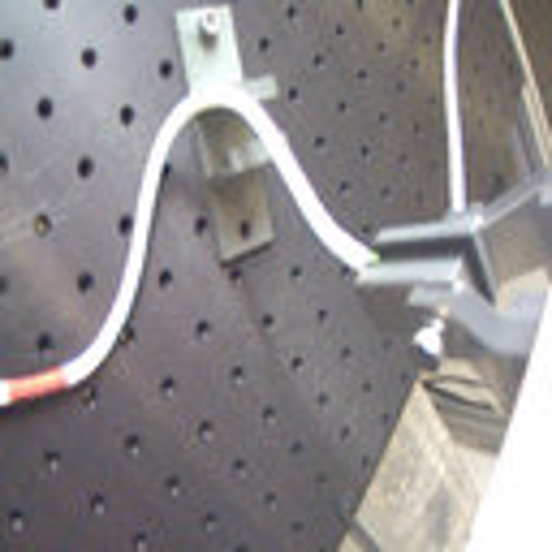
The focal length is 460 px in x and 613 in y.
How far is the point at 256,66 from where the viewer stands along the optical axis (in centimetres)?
21.5

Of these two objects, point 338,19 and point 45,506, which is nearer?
point 45,506

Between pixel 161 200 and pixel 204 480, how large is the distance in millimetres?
98

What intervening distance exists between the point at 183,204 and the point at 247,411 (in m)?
0.080

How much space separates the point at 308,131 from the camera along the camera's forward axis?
23.5 centimetres

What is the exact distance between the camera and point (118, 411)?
6.98 inches

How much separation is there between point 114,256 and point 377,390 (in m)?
0.167

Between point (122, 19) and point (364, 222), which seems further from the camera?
point (364, 222)

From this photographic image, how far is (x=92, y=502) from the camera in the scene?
0.579ft

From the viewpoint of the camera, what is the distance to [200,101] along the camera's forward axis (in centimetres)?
17.3

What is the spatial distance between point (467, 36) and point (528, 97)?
0.718 feet

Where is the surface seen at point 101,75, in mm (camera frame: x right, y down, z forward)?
(-74, -63, 171)

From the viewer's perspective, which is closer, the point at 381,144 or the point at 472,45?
the point at 381,144

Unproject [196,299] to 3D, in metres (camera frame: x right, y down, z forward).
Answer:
(-0.037, 0.007, 0.199)

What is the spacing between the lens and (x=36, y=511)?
0.156 m

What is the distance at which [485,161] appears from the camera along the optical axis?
13.71 inches

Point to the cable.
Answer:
[153,183]

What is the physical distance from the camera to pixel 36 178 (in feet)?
0.514
